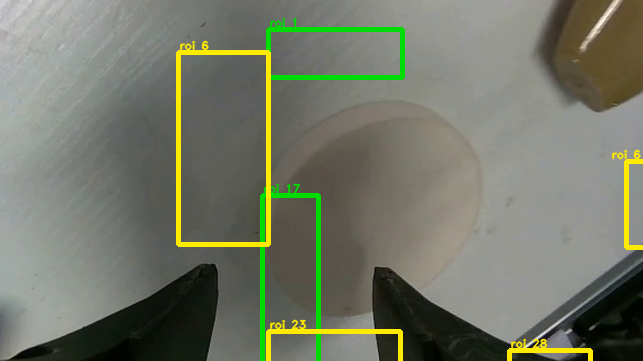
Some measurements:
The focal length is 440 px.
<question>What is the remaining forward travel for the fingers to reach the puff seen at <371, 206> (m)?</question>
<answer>About 0.033 m</answer>
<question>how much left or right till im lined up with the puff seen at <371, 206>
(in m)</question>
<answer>0.030 m right</answer>
